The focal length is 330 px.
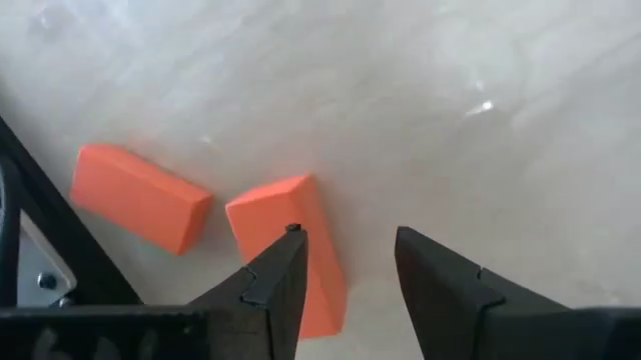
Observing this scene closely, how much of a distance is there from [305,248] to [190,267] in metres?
0.105

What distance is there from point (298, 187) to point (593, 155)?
124 millimetres

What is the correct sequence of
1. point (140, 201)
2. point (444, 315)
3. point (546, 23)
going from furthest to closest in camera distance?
point (140, 201), point (546, 23), point (444, 315)

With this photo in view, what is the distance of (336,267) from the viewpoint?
0.150 meters

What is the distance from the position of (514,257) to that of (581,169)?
4.7 centimetres

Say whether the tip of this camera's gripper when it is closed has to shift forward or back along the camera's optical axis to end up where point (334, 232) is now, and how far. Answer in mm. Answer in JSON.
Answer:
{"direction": "forward", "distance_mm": 47}

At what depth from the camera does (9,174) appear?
152 millimetres

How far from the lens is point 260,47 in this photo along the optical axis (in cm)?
14.1

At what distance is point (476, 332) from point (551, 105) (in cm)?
11.4

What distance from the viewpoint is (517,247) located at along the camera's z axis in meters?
0.147

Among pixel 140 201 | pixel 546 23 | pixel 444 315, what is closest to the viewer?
pixel 444 315

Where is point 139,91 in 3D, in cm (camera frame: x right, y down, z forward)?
(-8.7, -4.3, 15.2)

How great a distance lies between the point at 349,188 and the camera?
15.1 cm

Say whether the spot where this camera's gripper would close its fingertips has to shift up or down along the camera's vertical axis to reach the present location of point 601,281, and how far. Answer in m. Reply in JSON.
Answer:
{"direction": "down", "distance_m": 0.026}

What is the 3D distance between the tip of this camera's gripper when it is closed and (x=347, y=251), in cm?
5.0

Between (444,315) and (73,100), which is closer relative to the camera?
(444,315)

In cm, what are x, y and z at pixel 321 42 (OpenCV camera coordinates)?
(-0.1, -6.0, 13.7)

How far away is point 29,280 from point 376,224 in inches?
6.71

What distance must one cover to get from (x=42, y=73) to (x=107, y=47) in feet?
0.125

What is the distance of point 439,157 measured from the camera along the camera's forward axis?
143mm

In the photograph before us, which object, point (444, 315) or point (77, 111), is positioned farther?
point (77, 111)

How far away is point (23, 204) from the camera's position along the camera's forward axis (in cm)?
15.8

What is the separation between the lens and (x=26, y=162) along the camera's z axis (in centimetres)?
16.3

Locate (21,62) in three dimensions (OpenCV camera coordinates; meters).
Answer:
(-0.146, -0.059, 0.156)

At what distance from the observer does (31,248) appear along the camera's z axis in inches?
6.08

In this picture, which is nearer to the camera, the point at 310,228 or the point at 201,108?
the point at 310,228

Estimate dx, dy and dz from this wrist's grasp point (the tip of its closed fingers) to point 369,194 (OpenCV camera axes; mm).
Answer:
(11, -14, 41)
